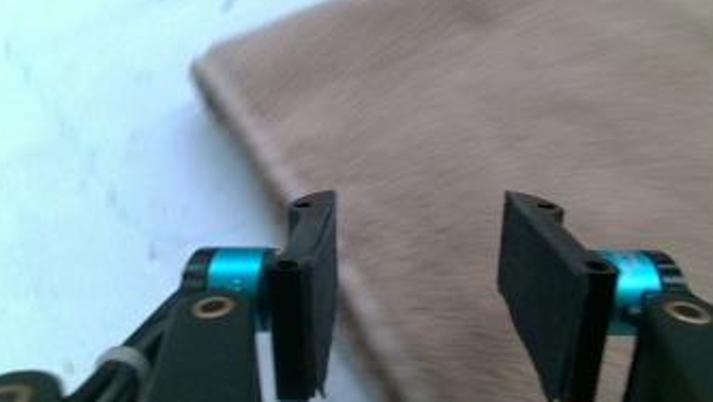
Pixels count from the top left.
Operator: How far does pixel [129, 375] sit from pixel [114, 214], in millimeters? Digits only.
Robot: 112
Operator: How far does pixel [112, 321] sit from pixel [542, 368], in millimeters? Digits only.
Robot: 121
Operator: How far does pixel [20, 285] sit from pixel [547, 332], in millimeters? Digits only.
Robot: 154
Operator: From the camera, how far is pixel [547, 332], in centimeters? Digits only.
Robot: 8.1
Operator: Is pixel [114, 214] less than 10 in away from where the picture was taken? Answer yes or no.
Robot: Yes
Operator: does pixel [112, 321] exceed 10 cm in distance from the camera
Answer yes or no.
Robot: Yes
